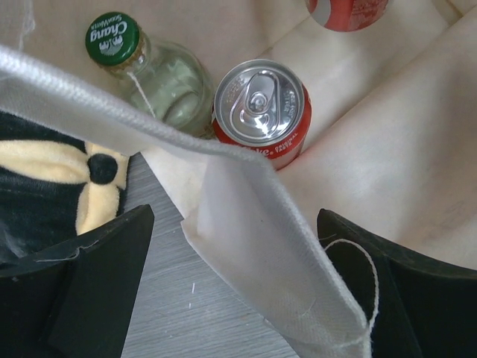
required lateral move for the red cola can @ column 262, row 106 ... right
the green cap sideways distance from gripper (m) ... 0.055 to the left
end effector to the red cola can @ column 262, row 106 axial (m) ... 0.062
